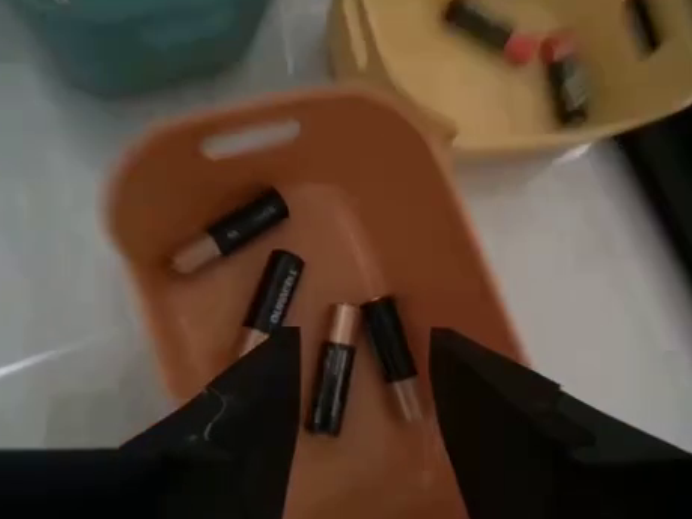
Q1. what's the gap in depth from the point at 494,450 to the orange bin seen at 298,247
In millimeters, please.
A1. 120 mm

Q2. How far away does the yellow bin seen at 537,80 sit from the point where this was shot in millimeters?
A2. 258 mm

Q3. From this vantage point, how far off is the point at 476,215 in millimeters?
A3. 231 mm

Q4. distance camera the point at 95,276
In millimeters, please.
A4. 172 mm

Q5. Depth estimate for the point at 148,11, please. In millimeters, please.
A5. 142 mm

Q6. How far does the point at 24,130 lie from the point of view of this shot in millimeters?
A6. 175 mm

